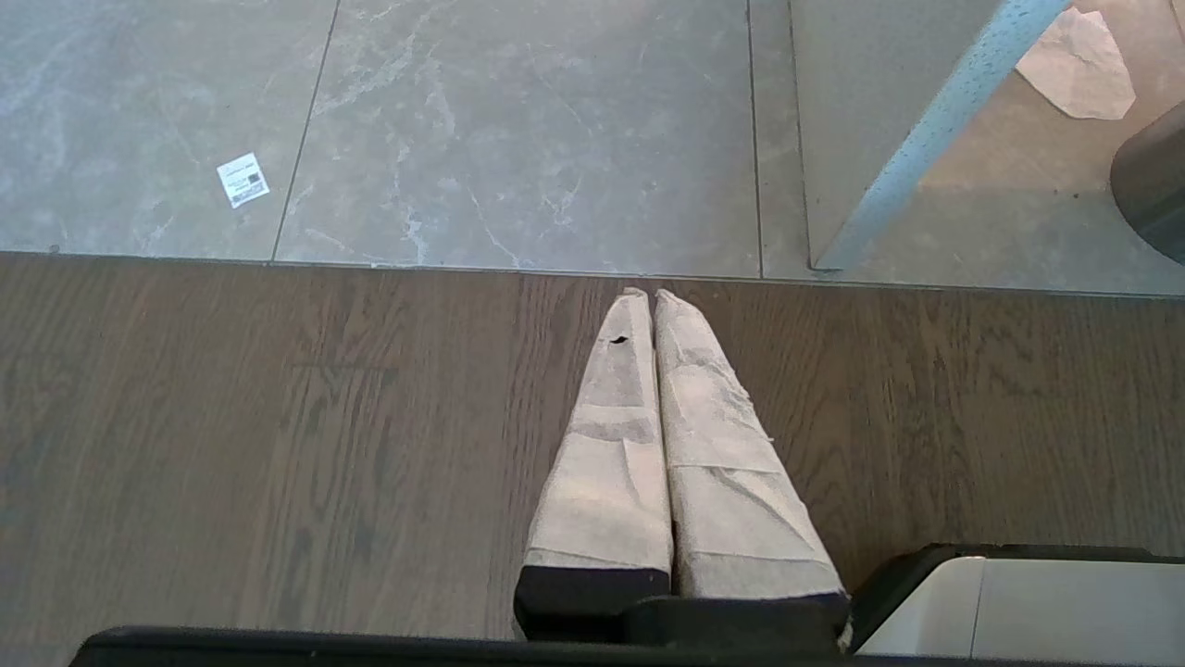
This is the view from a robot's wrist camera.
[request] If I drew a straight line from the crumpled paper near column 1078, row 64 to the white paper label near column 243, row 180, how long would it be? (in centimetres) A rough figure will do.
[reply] approx 120 cm
